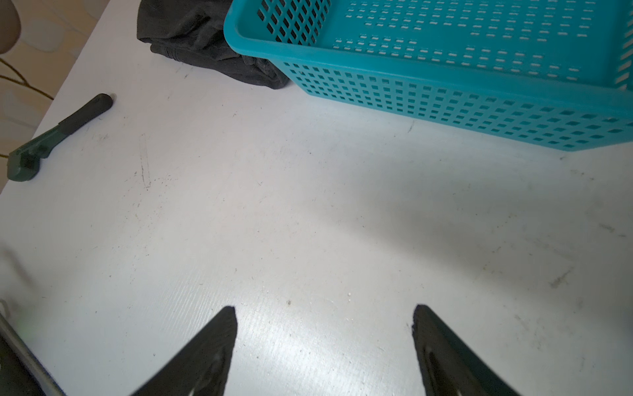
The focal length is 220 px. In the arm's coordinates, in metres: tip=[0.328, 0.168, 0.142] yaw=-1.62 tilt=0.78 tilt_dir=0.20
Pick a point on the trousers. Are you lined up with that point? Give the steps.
Trousers: pixel (205, 45)
Going straight down, the gripper lands at: (350, 287)
Error right in the image ≈ -0.187 m
Error up in the image ≈ 0.297 m
Image right, in the arm's axes = (cos(yaw), sin(yaw)) = (cos(-1.62), sin(-1.62)) = (-0.049, -0.999)
Image up, in the arm's axes = (-sin(yaw), cos(yaw)) = (0.999, -0.049)
Move = error right · image right + error up · image up = -0.187 · (-0.049, -0.999) + 0.297 · (0.999, -0.049) = (0.306, 0.172) m
Target = tip + move = (0.328, 0.168) + (0.306, 0.172) = (0.634, 0.340) m
Length of the move = √(0.306² + 0.172²) = 0.351 m
Lined up (within 0.02 m)? 0.351 ≥ 0.02, so no
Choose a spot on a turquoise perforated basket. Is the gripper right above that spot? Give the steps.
Turquoise perforated basket: pixel (445, 102)
Going straight down, the gripper lands at: (350, 287)
Error right in the image ≈ 0.087 m
Error up in the image ≈ 0.134 m
Image right, in the arm's axes = (cos(yaw), sin(yaw)) = (cos(-1.62), sin(-1.62)) = (-0.049, -0.999)
Image up, in the arm's axes = (-sin(yaw), cos(yaw)) = (0.999, -0.049)
Move = error right · image right + error up · image up = 0.087 · (-0.049, -0.999) + 0.134 · (0.999, -0.049) = (0.130, -0.093) m
Target = tip + move = (0.328, 0.168) + (0.130, -0.093) = (0.458, 0.075) m
Length of the move = √(0.130² + (-0.093)²) = 0.160 m
Lined up (within 0.02 m)? 0.160 ≥ 0.02, so no
